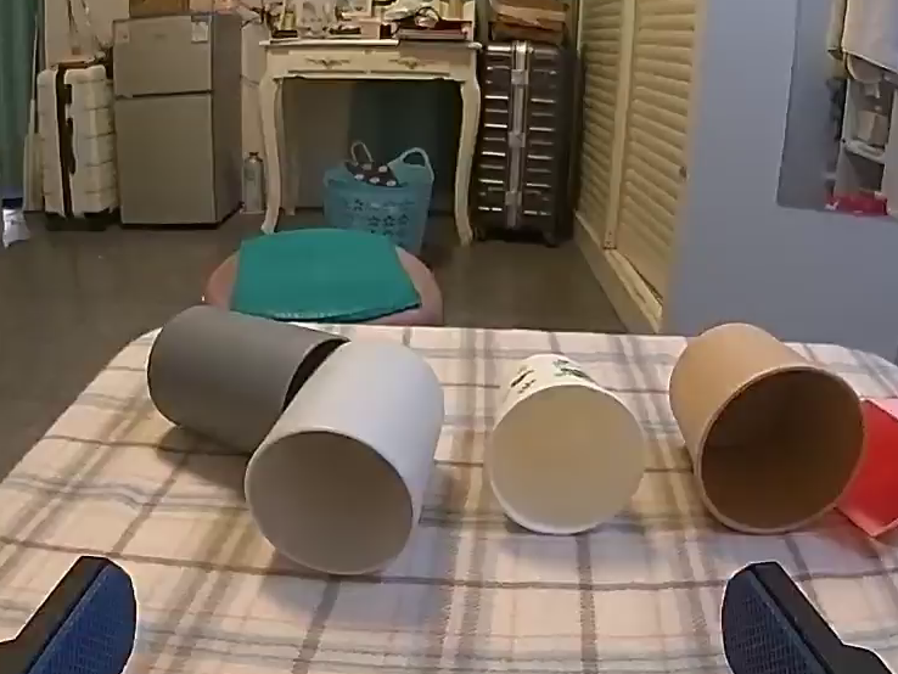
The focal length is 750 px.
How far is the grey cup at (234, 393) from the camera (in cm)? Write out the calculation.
Real span ≈ 6.7 cm
Opposite edges: (222, 445), (254, 317)
Span in pixels = √((254 − 222)² + (445 − 317)²) = 132 px
Depth = focal length × real span / span in pixels = 750 × 6.7 / 132 = 38.1 cm
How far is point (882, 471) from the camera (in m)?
0.317
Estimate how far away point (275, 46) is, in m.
2.372
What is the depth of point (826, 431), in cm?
33.5
